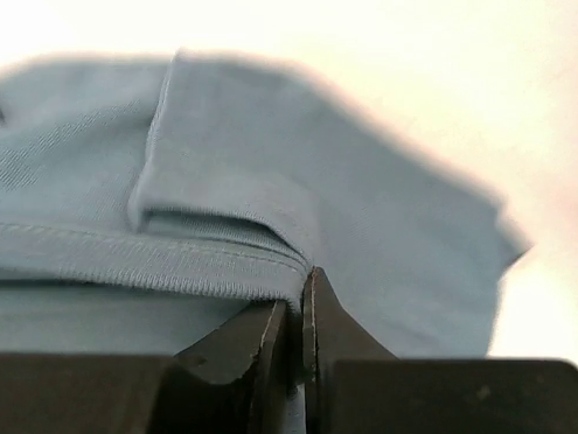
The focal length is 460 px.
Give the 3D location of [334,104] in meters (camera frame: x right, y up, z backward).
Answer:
(0.029, 0.071, -0.288)

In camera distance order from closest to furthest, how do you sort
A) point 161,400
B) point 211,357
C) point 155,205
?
point 161,400, point 211,357, point 155,205

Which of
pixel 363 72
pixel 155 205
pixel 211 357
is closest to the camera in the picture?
pixel 211 357

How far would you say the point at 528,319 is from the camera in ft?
0.824

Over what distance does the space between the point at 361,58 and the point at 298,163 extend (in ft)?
0.293

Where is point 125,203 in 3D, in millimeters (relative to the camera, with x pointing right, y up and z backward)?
(-70, 6, -200)

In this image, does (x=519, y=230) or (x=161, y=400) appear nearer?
(x=161, y=400)

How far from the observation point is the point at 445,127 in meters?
0.282

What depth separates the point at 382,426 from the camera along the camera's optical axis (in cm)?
3.0

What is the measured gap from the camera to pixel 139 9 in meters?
0.324

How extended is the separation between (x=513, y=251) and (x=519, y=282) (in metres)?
0.019

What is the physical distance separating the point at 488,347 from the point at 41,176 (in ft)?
0.793

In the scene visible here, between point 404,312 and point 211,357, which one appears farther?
point 404,312

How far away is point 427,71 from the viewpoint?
291 millimetres

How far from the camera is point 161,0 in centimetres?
32.4

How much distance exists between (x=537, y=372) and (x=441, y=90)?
0.283 m

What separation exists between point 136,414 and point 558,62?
33.2cm

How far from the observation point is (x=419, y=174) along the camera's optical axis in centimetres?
27.3

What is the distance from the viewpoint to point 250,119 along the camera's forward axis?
0.258 metres

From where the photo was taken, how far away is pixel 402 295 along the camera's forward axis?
0.249 meters

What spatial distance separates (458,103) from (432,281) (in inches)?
4.60

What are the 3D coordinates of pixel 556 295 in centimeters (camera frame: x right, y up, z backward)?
(15.5, -4.6, -25.2)

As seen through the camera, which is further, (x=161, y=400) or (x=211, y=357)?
(x=211, y=357)
